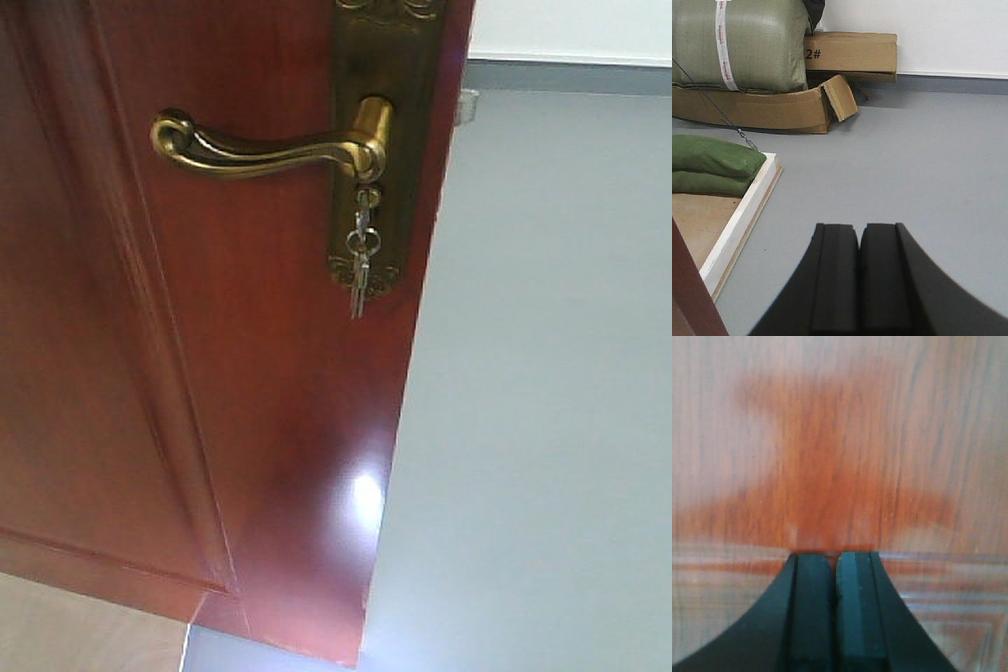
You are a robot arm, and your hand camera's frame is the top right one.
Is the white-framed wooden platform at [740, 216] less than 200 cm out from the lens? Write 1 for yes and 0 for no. 1
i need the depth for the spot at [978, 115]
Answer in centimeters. Somewhere near 191 cm.
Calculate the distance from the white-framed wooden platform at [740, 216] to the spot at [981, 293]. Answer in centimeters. roughly 84 cm
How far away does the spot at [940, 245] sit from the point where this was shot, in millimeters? Its depth is about 1229 mm.
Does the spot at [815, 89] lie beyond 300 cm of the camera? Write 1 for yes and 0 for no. 0
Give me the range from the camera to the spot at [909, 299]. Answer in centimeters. I'd estimate 10 cm.
